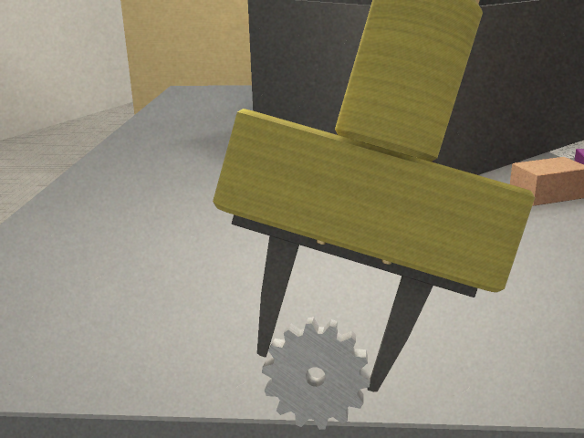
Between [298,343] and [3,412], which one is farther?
[3,412]

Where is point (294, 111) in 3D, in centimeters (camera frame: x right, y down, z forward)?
(0.4, -16.8, 99.6)

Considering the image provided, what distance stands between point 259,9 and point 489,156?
1.399 ft

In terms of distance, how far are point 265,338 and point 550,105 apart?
0.73 metres

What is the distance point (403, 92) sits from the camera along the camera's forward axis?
296mm

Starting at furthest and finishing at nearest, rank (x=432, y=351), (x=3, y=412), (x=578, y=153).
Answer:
1. (x=578, y=153)
2. (x=432, y=351)
3. (x=3, y=412)

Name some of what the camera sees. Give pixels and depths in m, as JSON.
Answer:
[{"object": "gear", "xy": [309, 389], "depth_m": 0.333}]

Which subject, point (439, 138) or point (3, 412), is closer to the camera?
point (439, 138)

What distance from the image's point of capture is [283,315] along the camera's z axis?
1.788 ft

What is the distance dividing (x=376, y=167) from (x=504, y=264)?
7.7 cm

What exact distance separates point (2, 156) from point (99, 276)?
2.79 metres

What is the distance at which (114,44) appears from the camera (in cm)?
394.6

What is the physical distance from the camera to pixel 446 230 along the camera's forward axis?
306mm

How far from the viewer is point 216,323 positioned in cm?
53.5

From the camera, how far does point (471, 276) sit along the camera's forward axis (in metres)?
0.31

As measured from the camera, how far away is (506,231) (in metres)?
0.30

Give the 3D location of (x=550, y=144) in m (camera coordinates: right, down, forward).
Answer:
(0.387, -0.111, 0.950)

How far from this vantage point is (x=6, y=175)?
111.32 inches
